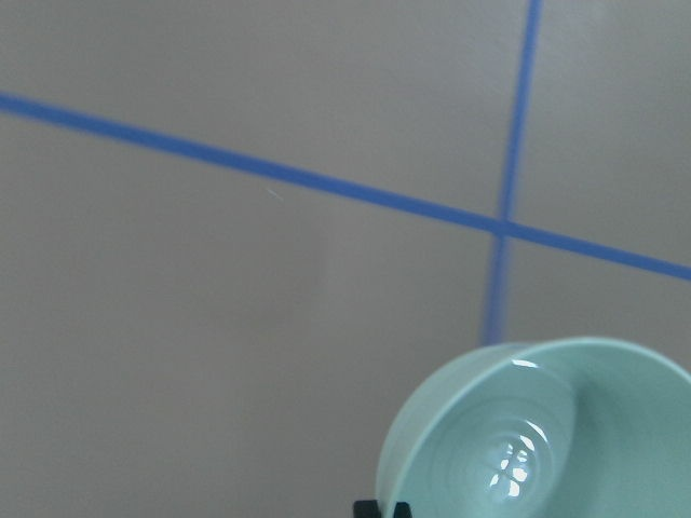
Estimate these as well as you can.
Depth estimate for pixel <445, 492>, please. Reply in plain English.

Approximately 20.3cm.

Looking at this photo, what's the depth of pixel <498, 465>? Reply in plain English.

It's roughly 20.8cm from the lens.

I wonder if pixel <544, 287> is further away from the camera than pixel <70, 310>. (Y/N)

Y

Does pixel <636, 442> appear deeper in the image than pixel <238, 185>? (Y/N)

N

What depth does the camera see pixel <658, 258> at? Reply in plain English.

Pixel <658, 258> sits about 37.0cm away.

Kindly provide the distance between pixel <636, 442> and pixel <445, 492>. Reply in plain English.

The distance is about 7.7cm.

